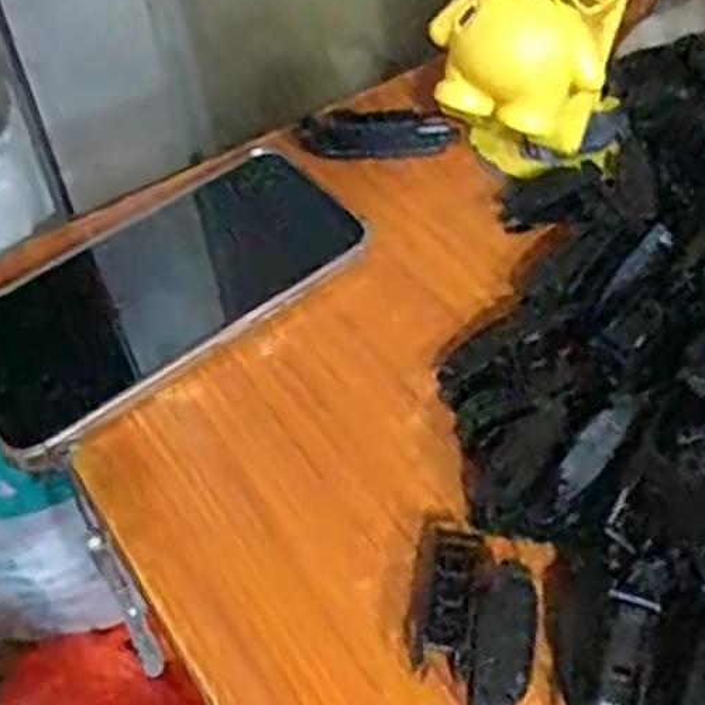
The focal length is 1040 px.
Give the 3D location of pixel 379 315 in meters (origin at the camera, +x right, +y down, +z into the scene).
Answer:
(0.012, -0.016, 0.431)

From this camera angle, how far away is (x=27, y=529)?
651 millimetres

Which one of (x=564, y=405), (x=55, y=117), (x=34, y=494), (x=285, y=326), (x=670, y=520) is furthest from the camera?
(x=34, y=494)

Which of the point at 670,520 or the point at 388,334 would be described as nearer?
the point at 670,520

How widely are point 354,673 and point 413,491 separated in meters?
0.07

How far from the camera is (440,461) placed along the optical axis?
1.251ft

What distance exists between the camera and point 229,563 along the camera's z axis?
1.194 feet

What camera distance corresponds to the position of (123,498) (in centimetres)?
37.6

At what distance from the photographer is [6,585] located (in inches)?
28.76

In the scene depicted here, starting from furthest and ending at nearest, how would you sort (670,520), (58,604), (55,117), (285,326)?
(58,604), (55,117), (285,326), (670,520)

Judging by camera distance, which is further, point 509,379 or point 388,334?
point 388,334

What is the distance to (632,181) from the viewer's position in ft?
1.42

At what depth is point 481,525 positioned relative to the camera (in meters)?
0.36

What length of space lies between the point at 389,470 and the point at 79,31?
22.9cm

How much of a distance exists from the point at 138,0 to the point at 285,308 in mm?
149

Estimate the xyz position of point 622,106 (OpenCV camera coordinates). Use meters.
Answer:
(0.127, -0.116, 0.476)

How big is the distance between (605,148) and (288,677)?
269 mm

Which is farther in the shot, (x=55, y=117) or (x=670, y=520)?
(x=55, y=117)

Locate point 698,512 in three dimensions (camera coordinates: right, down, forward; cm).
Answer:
(10.5, 4.8, 31.6)

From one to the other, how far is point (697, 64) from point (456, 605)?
0.28 m

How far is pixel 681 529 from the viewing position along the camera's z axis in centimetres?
31.7

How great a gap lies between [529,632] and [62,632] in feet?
1.98

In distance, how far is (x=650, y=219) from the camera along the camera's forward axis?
0.40 meters
